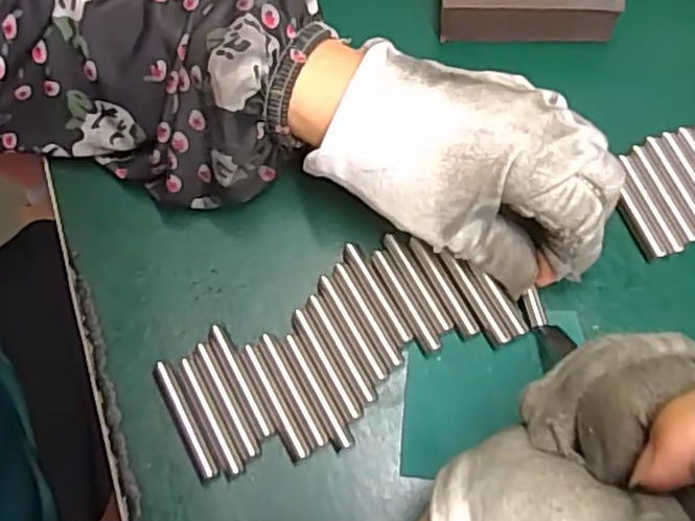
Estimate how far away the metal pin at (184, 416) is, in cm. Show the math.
Opposite edges: (156, 363), (211, 480)
Physical size ≈ 4.9 cm
Size in pixels = √((211 − 156)² + (480 − 363)²) = 129 px
Focal length ≈ 700 px
Depth = focal length × physical size ÷ size in pixels = 700 × 4.9 ÷ 129 = 26.6 cm
